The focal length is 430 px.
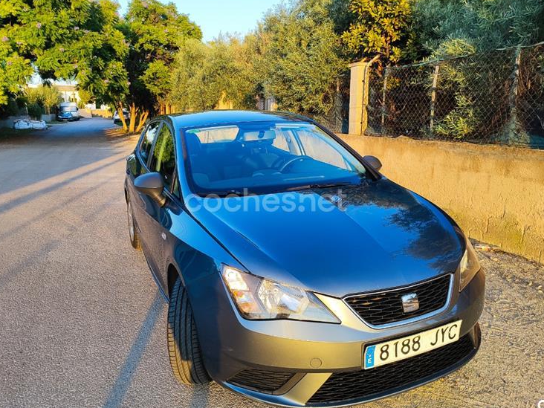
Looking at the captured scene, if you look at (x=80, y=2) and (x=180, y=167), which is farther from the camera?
(x=80, y=2)

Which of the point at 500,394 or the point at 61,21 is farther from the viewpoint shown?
the point at 61,21

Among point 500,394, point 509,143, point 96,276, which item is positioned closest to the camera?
point 500,394

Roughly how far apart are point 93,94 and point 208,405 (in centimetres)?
2002

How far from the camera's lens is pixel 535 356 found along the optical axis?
284cm

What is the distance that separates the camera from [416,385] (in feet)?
6.99

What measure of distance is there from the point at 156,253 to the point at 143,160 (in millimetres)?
1496

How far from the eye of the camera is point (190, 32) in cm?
2920

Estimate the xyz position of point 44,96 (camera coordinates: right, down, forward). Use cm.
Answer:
(-3075, -1449, 5823)

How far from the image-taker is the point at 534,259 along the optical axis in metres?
4.39

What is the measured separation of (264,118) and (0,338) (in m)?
2.67

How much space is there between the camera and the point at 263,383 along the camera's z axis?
6.83 ft

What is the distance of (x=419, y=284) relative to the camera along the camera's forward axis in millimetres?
2125

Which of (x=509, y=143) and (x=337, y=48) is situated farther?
(x=337, y=48)

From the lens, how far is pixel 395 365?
212 centimetres

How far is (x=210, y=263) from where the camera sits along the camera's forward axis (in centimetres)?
224

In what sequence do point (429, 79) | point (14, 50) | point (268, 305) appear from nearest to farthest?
point (268, 305) → point (429, 79) → point (14, 50)

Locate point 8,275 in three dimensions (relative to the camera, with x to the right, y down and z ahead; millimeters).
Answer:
(-2587, 700, 4233)

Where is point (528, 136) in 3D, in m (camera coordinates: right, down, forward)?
(2.90, -0.77, 4.96)

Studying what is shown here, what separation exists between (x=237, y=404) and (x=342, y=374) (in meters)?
0.71

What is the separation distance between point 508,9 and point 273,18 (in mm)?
7976

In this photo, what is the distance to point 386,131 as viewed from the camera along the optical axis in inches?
285

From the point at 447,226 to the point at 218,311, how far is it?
1.49 m
